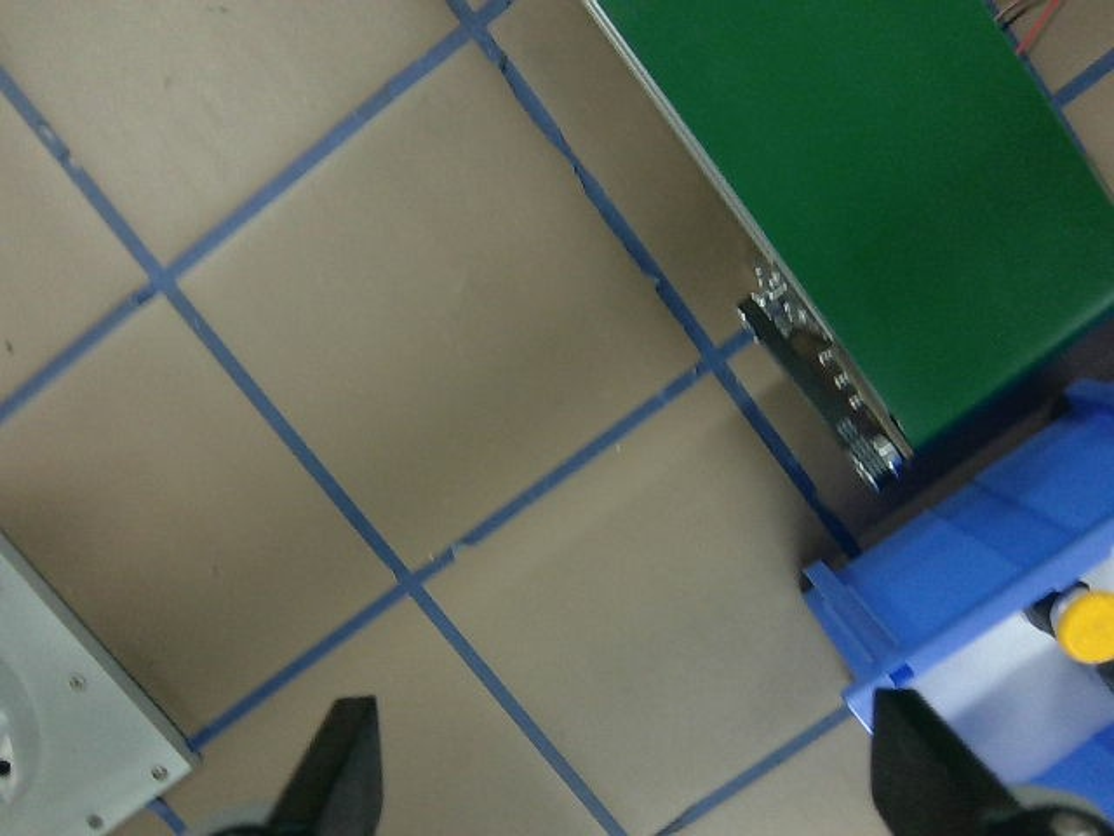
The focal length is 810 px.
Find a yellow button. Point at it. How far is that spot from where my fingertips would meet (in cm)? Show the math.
Where the fingertips would meet: at (620, 709), depth ≈ 16.0 cm
Yellow button: at (1085, 627), depth ≈ 40.7 cm
Forward = object depth − fingertip depth = 40.7 − 16.0 = 24.7 cm
Right of the fingertips ≈ 25.3 cm
Down from the fingertips ≈ 4.8 cm
Total distance = √(forward² + right² + down²) = √(24.7² + 25.3² + 4.8²) = 35.7 cm
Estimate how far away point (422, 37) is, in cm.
46.5
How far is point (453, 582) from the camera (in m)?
0.521
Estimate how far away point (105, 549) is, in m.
0.521
